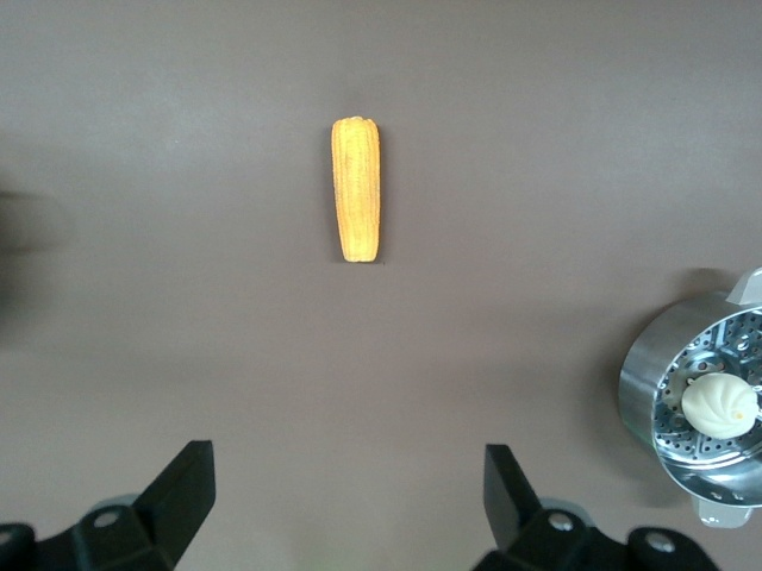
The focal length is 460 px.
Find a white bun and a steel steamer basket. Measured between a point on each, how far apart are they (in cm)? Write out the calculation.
White bun: at (720, 405), depth ≈ 54.0 cm
Steel steamer basket: at (649, 393), depth ≈ 51.0 cm
Offset across the image ≈ 10.5 cm
Depth offset = 54.0 - 51.0 = 3.0 cm
Straight-line distance = √(offset across the image² + depth offset²) = √(10.5² + 3.0²) = 10.9 cm
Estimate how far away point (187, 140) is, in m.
0.52
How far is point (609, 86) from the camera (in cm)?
50.7
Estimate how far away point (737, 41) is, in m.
0.50
